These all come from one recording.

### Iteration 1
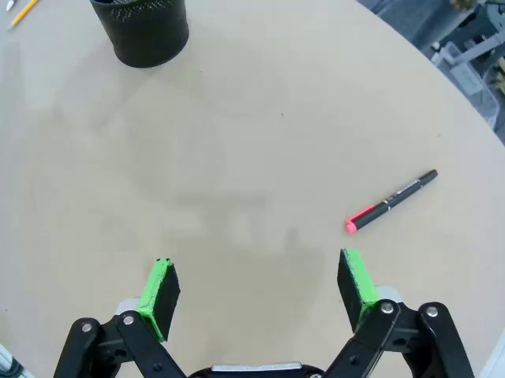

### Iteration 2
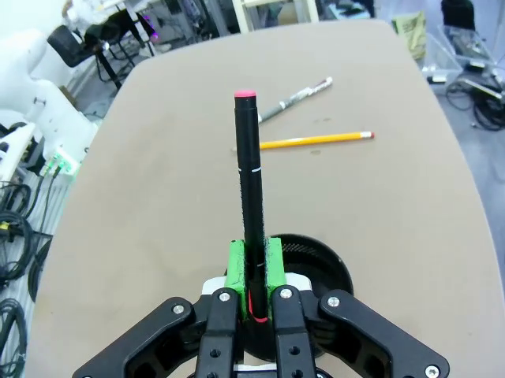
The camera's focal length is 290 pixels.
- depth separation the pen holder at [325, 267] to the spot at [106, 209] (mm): 197
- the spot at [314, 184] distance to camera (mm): 314
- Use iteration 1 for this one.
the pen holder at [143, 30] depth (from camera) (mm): 194
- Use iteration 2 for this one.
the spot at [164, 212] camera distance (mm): 347
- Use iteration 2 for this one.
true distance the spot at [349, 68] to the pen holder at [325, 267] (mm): 361
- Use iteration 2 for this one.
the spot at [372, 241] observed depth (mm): 261
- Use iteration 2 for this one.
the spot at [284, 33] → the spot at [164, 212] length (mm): 436
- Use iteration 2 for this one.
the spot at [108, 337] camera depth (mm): 271
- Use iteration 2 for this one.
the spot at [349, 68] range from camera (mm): 415
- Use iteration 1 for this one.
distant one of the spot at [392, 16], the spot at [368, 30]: spot at [392, 16]
